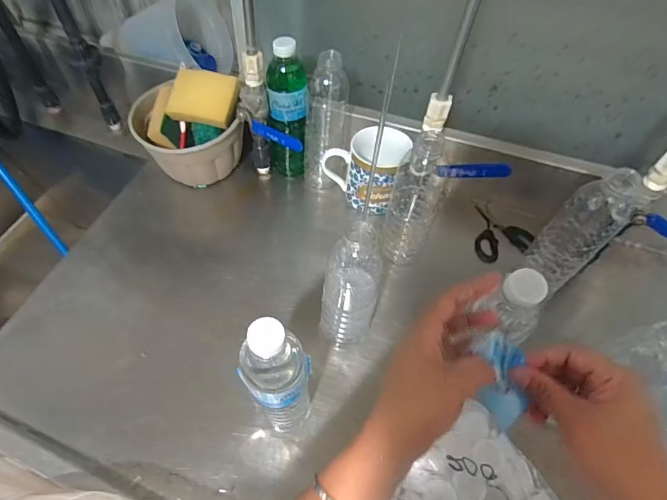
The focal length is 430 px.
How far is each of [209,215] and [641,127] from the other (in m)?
0.66

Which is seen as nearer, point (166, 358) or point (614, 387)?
point (614, 387)

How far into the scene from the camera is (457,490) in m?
0.44

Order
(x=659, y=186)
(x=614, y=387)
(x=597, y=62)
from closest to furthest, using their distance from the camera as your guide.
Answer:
1. (x=614, y=387)
2. (x=659, y=186)
3. (x=597, y=62)

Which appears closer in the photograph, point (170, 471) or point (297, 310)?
point (170, 471)

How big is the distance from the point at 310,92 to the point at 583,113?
1.261 ft

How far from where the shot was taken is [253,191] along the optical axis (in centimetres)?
76.6

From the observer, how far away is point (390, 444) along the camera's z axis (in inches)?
10.86

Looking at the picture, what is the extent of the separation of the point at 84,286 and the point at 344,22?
55.7 cm

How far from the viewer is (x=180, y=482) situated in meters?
0.45

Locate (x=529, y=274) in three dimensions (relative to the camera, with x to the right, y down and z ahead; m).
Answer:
(0.159, 0.022, 0.372)

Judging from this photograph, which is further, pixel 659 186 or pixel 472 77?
pixel 472 77

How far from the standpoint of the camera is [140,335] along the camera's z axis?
55.6 cm

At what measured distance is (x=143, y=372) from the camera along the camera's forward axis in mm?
533

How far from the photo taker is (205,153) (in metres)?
0.65

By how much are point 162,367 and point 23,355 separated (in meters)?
0.17

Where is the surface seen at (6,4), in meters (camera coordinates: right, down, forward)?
(-0.733, -0.549, 0.919)

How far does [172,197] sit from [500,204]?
533 millimetres

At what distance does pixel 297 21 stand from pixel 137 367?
0.58 meters

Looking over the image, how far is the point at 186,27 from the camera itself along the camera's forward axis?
0.81m

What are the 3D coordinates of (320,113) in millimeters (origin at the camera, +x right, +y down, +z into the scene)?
(-22, -195, 634)

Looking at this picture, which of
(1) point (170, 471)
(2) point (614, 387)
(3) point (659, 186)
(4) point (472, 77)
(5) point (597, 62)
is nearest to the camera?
(2) point (614, 387)

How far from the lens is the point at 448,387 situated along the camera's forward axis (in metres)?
0.28
